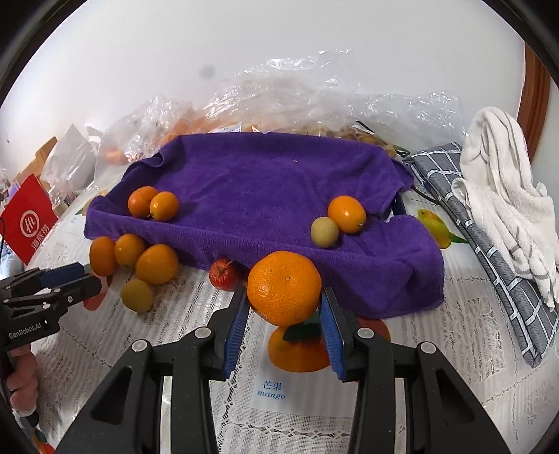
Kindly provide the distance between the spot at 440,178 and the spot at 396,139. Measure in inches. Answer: Approx. 4.7 in
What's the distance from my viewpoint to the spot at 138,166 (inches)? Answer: Approx. 9.4 in
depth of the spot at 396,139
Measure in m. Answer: Approx. 0.293 m
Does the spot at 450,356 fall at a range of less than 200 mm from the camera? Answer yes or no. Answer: Yes
